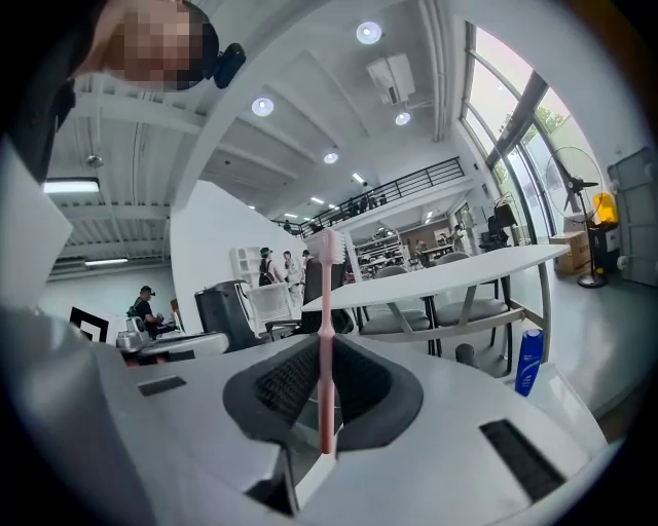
- Tell me how far into the scene the surface at x=351, y=154 sits, measured from the camera. Give it in m.
- It's 5.60 meters away.
- Depth reading at the surface at x=198, y=328? Give it in m.
- It's 1.67 meters away.
- How far back from the lens is the surface at x=322, y=130? Give it in m.
- About 4.55 meters.
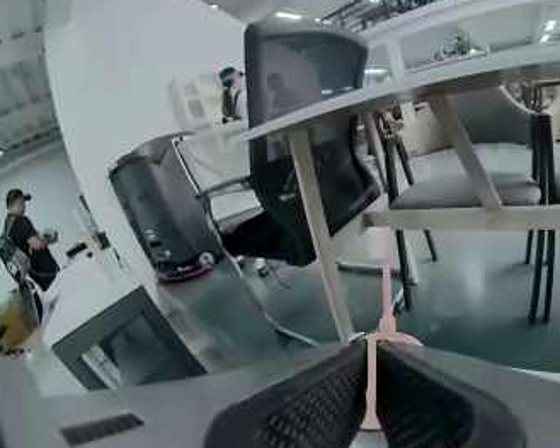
- Tell me how far into the scene the surface at x=550, y=26 sits, measured from the camera. Give it in m.
- It's 2.31 meters away.
- Depth reading at the surface at x=196, y=7? Give it in m.
- It's 3.12 meters away.
- How far back from the lens is the surface at x=215, y=147? Give it in m.
- About 1.52 meters.
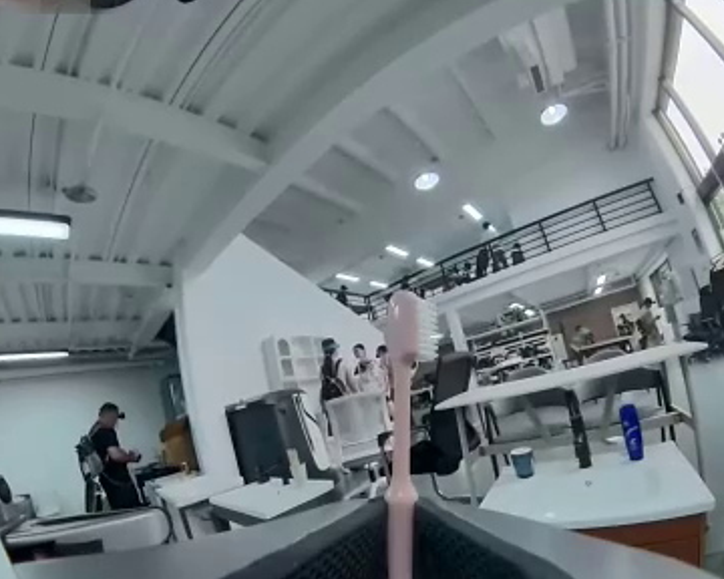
- Tell me how far into the scene the surface at x=288, y=85 sits, measured from the camera. Give it in m.
- It's 1.63 meters away.
- Depth reading at the surface at x=564, y=143? Give it in m.
- It's 5.48 meters away.
- How far back from the lens is the sink counter near x=598, y=489? Give it in m.
- About 0.53 meters.
